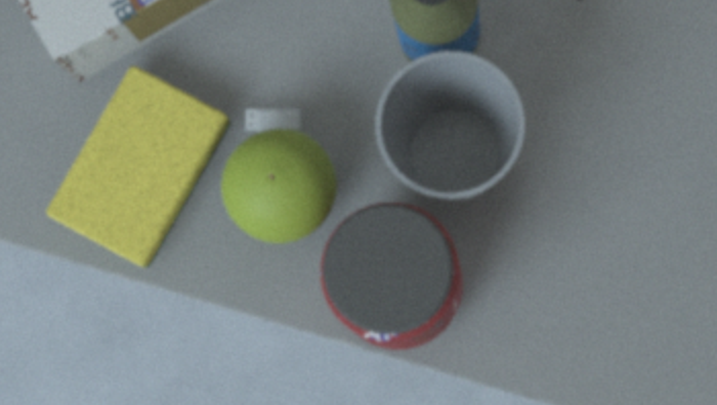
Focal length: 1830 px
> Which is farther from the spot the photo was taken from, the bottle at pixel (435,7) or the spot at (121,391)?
The spot at (121,391)
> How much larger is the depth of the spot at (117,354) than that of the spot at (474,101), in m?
Approximately 0.78 m
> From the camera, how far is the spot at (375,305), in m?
Approximately 1.10 m
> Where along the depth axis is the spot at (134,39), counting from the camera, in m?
Approximately 1.24 m
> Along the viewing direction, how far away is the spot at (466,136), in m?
Approximately 1.23 m
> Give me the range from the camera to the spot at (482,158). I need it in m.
Approximately 1.23 m
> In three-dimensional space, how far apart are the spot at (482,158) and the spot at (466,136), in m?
Approximately 0.02 m
